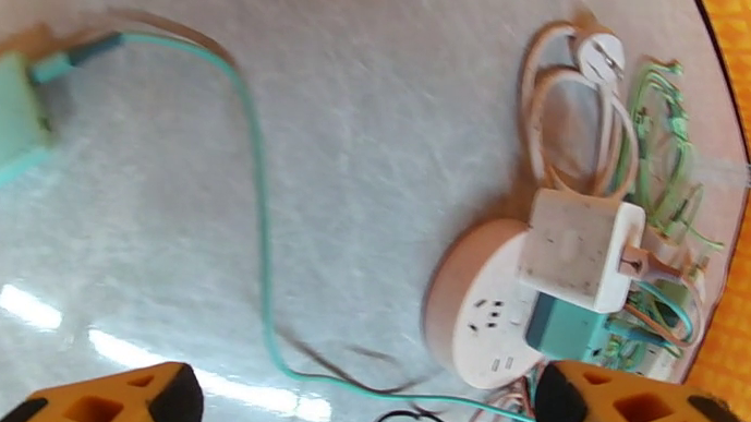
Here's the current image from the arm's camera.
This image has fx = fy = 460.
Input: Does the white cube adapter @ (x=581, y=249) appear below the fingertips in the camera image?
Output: No.
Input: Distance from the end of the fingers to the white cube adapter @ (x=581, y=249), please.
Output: 6.0 in.
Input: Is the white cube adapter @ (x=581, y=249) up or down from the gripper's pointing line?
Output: Down.
